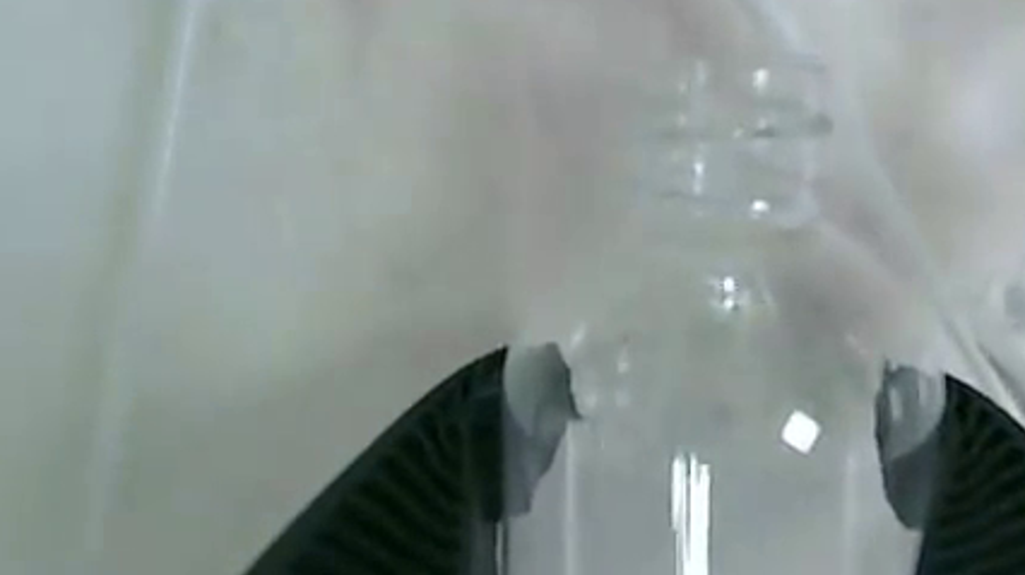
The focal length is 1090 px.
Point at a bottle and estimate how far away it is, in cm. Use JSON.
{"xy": [720, 549], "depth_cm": 14.4}
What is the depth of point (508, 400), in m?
0.123
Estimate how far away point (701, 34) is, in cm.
14.7
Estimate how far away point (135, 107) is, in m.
0.142
